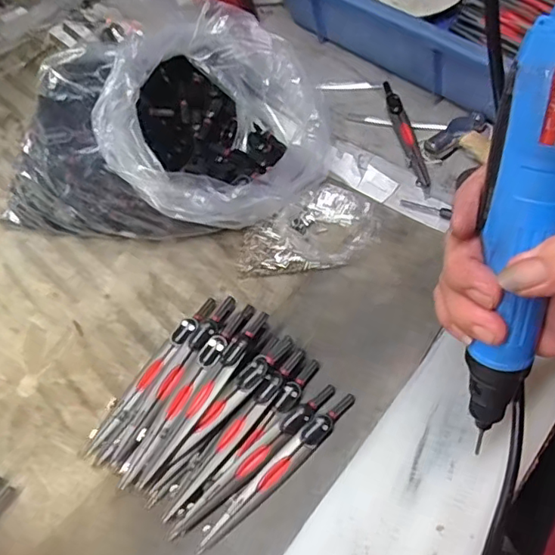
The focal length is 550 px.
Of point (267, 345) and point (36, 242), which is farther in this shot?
point (36, 242)

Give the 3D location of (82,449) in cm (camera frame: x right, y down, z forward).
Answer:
(-13.0, 11.9, 41.1)

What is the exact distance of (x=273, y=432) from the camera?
14.59 inches

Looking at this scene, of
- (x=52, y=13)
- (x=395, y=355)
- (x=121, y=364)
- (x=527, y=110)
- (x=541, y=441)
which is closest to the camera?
(x=527, y=110)

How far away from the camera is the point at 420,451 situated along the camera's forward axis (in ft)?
1.127

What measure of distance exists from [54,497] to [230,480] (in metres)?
0.122

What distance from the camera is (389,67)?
0.534m

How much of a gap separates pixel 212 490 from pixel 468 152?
1.110 ft

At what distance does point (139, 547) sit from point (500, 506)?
22.7cm

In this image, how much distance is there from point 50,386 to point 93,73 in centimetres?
24.5

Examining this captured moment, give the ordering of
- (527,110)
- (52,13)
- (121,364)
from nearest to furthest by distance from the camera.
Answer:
(527,110)
(121,364)
(52,13)

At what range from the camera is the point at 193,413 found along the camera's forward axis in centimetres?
37.4

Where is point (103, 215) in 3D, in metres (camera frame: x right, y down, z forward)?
(-0.131, -0.049, 0.462)

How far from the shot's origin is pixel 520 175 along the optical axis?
21.1 centimetres

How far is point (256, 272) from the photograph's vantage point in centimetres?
44.6

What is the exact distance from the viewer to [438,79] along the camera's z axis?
48.0 centimetres

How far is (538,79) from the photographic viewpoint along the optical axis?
191mm

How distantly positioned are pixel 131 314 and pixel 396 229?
0.220 m

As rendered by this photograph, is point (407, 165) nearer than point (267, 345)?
No

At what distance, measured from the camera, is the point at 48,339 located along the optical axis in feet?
1.525

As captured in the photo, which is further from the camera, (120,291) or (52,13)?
(52,13)

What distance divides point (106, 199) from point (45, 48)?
31.2cm

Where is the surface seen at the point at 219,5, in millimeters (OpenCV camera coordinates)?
(-44, -224, 466)
